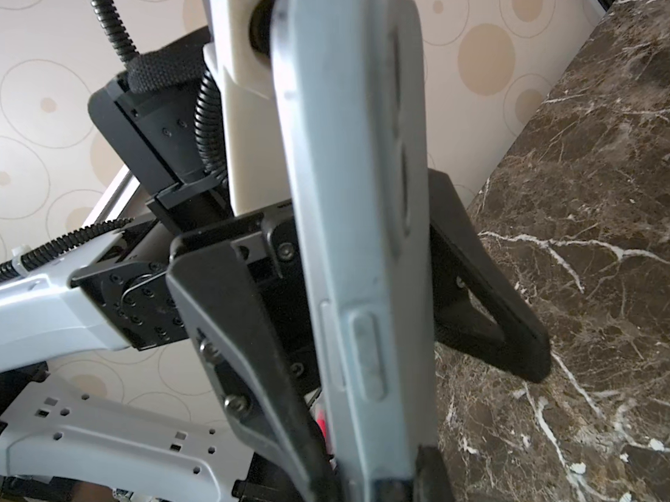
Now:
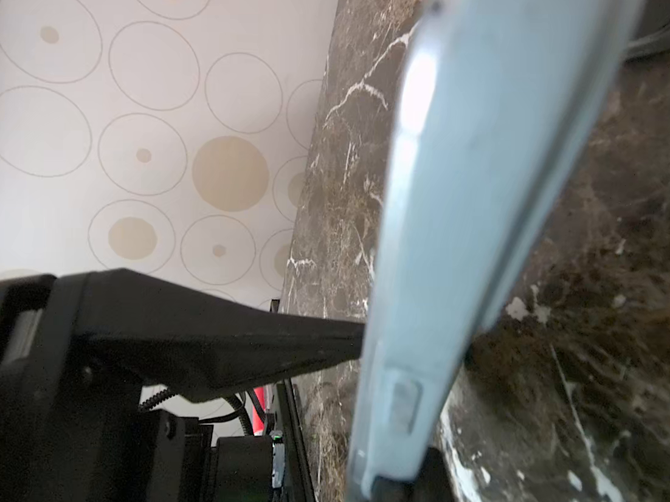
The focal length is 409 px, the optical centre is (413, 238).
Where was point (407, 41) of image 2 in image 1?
[620, 256]
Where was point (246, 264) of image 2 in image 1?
hidden
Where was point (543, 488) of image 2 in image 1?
out of view
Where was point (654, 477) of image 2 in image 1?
out of view
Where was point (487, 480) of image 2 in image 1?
out of view
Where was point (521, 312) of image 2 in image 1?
out of view
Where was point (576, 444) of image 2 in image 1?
out of view
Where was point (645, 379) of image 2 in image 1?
out of view
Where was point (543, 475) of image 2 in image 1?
out of view
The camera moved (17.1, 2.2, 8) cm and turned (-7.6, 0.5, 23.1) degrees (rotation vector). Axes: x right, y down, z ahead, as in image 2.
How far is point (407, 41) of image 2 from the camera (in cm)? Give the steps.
In image 1: (620, 256)
Lens distortion: small, but non-square pixels can throw off triangulation
Depth by eye ≈ 28.8 cm
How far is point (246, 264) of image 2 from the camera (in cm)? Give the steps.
In image 1: hidden, so can't triangulate
Depth by eye ≈ 64.6 cm
